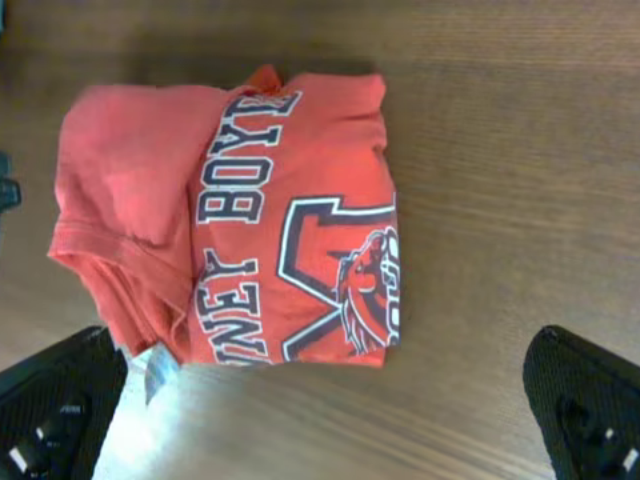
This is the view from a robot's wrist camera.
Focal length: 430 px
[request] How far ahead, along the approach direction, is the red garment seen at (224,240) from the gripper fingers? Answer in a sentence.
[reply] For the fingertips to be even with the red garment seen at (224,240), the arm must advance 162 millimetres.
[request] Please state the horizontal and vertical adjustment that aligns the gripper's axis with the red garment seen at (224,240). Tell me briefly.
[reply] Go 59 millimetres left and 37 millimetres down.
